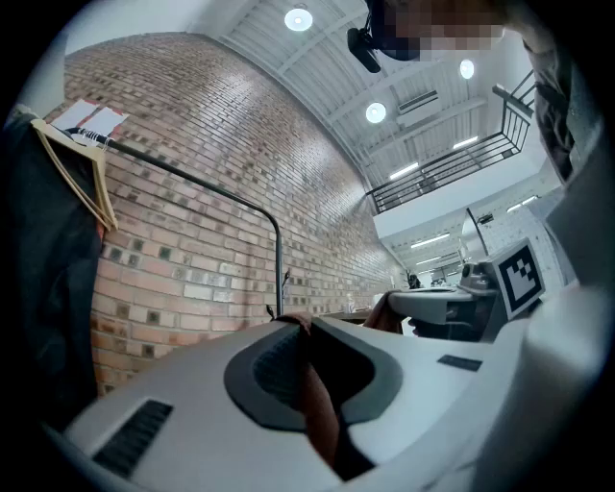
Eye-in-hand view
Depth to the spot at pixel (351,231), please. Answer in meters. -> 1.933
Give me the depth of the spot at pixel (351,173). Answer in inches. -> 133.5
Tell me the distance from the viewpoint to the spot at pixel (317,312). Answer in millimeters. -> 961
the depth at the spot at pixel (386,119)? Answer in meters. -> 3.348
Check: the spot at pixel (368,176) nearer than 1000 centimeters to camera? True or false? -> True.
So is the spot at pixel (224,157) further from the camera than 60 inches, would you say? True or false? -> False.
